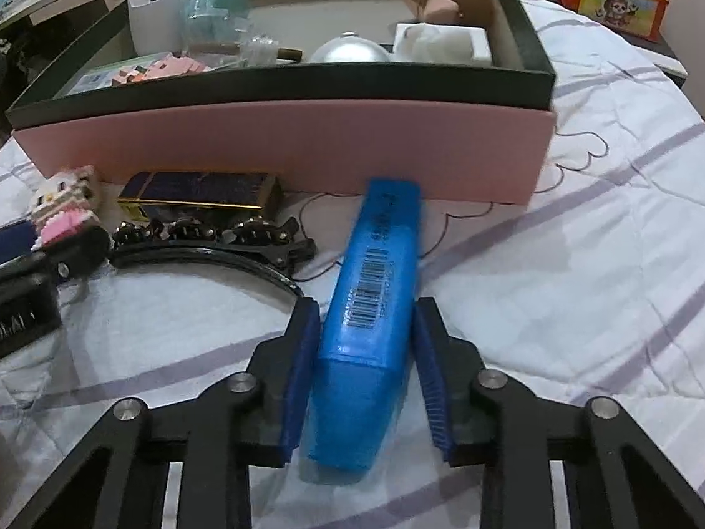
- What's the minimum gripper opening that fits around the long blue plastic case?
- 1.0 inches.
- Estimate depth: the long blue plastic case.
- 4.2 inches.
